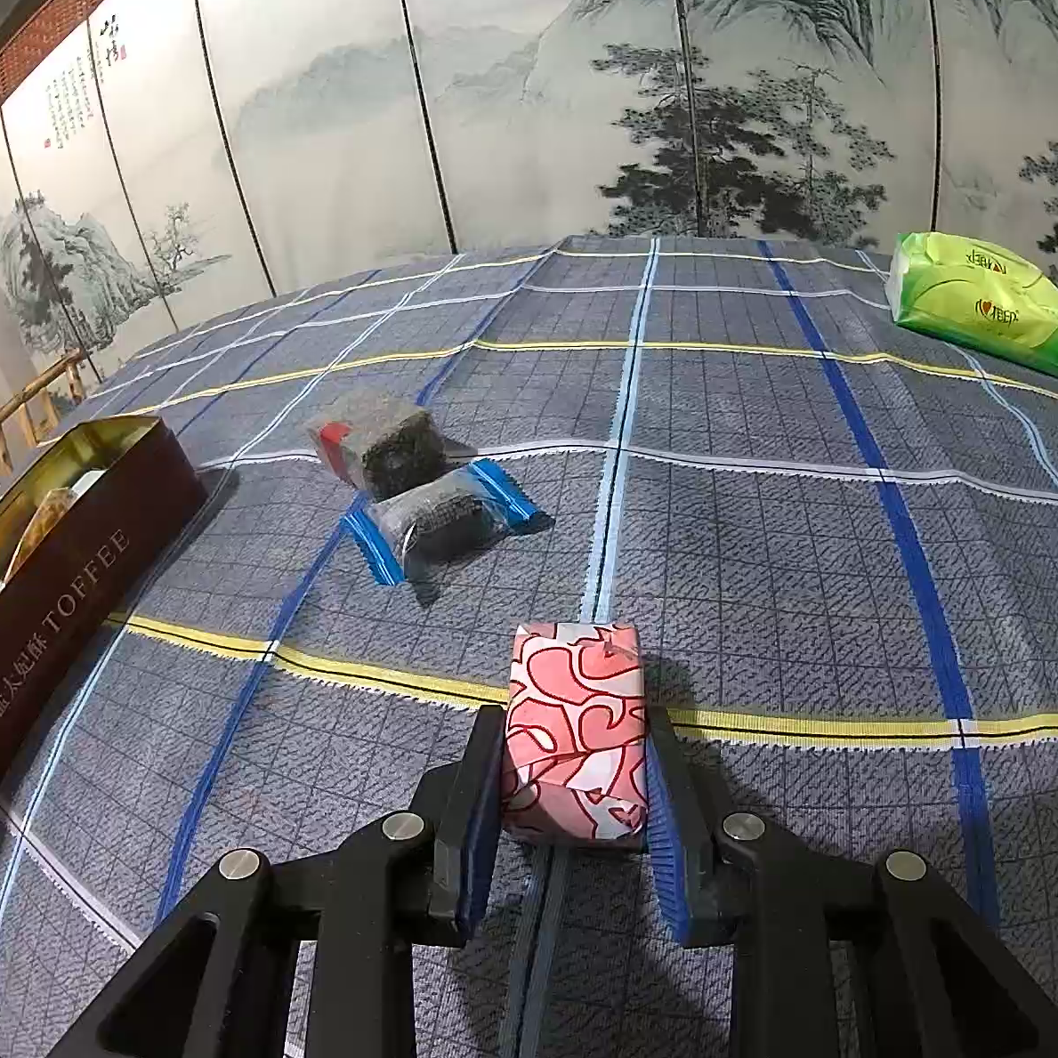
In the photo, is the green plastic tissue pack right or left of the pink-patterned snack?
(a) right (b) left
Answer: a
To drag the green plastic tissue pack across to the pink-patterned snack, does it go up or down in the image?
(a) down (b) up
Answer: a
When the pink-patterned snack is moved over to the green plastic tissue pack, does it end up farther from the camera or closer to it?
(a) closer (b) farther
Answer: b
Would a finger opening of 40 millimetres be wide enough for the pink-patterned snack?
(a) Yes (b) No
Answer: a
